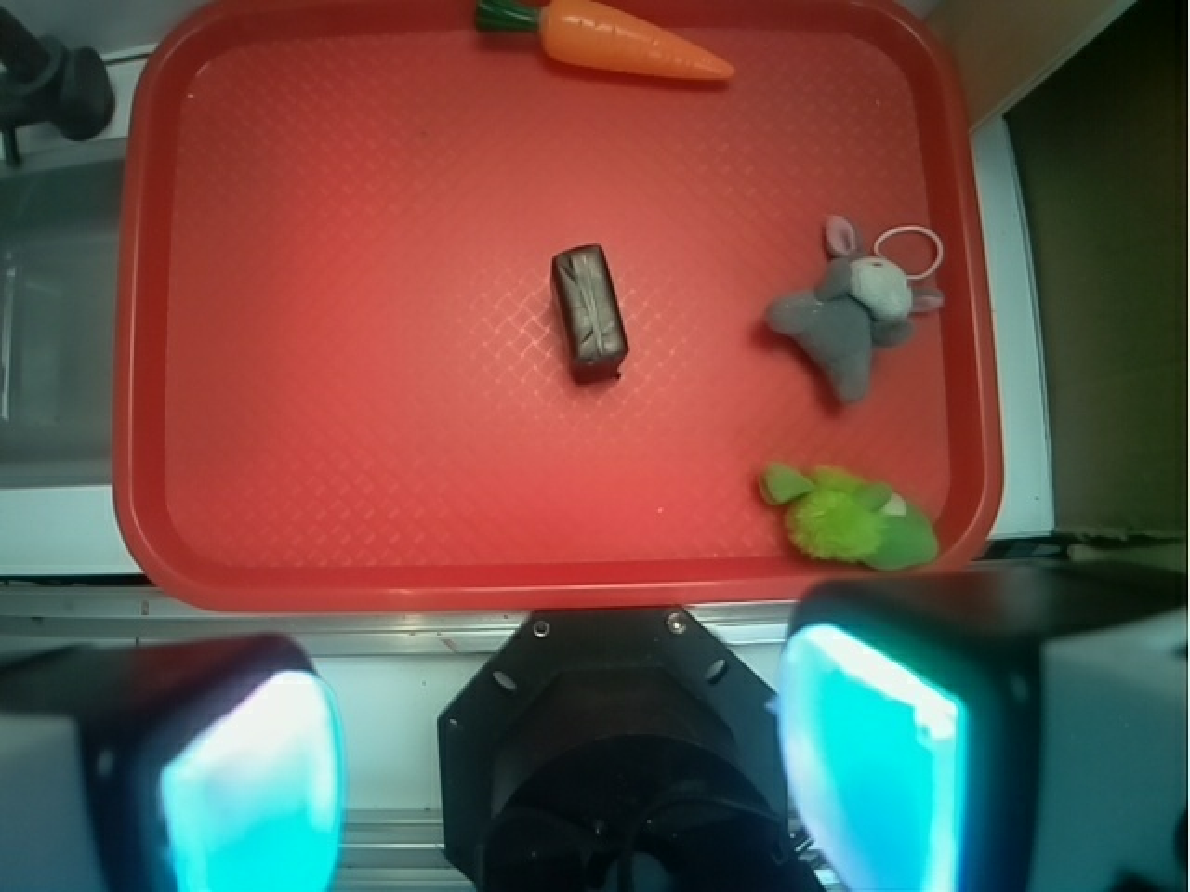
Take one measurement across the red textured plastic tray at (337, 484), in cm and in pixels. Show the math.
Real span ~ 40.7 cm
Edge pixels: (119, 305), (988, 305)
Apparent span = 988 - 119 = 869 px
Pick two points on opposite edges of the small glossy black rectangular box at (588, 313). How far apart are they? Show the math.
Real span ~ 2.2 cm
Edge pixels: (562, 319), (617, 307)
Apparent span = sqrt((617 - 562)**2 + (319 - 307)**2) = 56 px
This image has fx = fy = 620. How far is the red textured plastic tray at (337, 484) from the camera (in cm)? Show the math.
Distance from the camera = focal length * real span / apparent span = 620 * 40.7 / 869 = 29.0 cm
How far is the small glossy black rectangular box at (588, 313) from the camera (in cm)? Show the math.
Distance from the camera = focal length * real span / apparent span = 620 * 2.2 / 56 = 24.4 cm
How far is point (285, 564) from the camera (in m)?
0.277
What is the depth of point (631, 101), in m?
0.296
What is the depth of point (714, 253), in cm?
29.1
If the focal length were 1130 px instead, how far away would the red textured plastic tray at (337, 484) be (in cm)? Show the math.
Distance from the camera = focal length * real span / apparent span = 1130 * 40.7 / 869 = 52.9 cm
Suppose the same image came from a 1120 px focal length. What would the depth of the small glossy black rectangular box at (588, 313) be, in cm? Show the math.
Distance from the camera = focal length * real span / apparent span = 1120 * 2.2 / 56 = 44.0 cm
